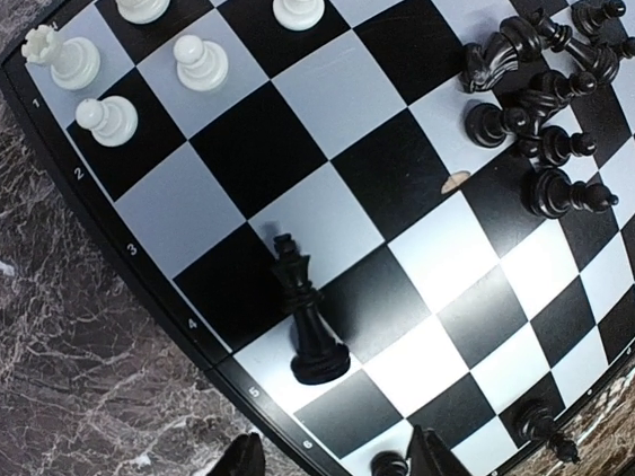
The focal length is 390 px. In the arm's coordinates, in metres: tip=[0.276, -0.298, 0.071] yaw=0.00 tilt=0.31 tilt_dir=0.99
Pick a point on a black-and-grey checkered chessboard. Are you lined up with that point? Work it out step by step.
Black-and-grey checkered chessboard: at (474, 306)
Going straight down, the gripper lands at: (318, 388)
Error right in the picture ≈ 0.059 m
Error up in the picture ≈ 0.023 m
Picture right, in the arm's axes = (cos(yaw), sin(yaw)) = (cos(0.00), sin(0.00)) = (1.000, 0.000)
Picture up, in the arm's axes = (-sin(yaw), cos(yaw)) = (0.000, 1.000)
Move = error right × picture right + error up × picture up = 0.059 × (1.000, 0.000) + 0.023 × (0.000, 1.000) = (0.059, 0.023) m
Goal = tip + move = (0.276, -0.298) + (0.059, 0.023) = (0.335, -0.275) m
Distance to move = √(0.059² + 0.023²) = 0.063 m
Lined up (within 0.02 m)? 0.063 ≥ 0.02, so no
